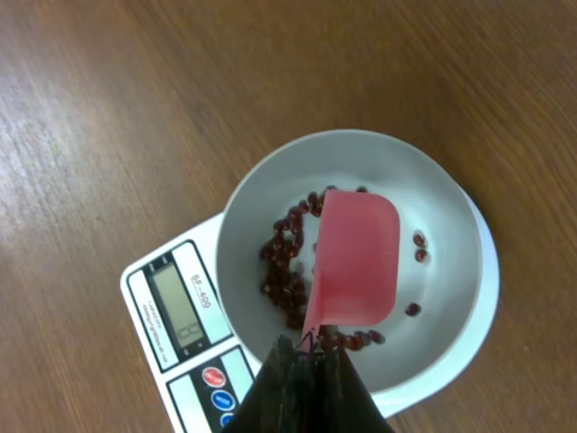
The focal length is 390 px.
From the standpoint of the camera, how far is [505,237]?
24.2 cm

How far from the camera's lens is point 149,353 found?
0.254m

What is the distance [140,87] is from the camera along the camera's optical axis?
12.37 inches

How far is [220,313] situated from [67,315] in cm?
12.2

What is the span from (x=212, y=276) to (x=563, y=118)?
25.6 centimetres

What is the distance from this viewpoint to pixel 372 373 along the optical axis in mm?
176

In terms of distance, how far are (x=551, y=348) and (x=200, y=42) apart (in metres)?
0.328

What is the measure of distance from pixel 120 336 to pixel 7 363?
86mm

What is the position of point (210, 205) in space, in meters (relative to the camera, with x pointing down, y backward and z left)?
(-0.008, -0.283, 0.055)

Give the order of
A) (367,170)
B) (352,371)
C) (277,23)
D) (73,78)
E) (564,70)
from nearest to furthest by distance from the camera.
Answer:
(352,371) < (367,170) < (564,70) < (277,23) < (73,78)

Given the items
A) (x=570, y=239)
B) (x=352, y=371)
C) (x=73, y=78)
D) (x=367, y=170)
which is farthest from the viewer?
(x=73, y=78)

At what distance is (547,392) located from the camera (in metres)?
0.220

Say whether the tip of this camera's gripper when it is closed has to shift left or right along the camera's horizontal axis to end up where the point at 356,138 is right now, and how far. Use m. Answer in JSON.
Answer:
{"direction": "right", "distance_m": 0.026}

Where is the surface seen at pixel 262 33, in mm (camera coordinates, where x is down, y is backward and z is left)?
(-143, -305, 20)

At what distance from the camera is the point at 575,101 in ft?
0.825

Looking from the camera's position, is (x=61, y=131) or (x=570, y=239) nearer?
(x=570, y=239)

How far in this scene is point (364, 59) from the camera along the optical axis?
28.5cm

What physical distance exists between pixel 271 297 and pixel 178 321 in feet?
0.246

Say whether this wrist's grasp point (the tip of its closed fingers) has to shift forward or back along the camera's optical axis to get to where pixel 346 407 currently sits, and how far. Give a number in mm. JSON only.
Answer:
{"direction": "back", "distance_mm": 32}

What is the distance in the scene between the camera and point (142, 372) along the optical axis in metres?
0.267

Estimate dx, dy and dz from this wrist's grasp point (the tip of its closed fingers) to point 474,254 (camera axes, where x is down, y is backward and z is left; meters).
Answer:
(-0.018, -0.068, -0.073)

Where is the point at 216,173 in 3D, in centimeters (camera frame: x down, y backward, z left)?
(-3.1, -28.7, 5.1)

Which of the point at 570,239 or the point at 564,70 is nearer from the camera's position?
the point at 570,239

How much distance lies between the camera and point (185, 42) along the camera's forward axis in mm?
316

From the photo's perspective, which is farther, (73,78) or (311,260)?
(73,78)

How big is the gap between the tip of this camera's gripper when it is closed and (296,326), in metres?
0.118

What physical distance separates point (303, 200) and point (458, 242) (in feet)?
0.285
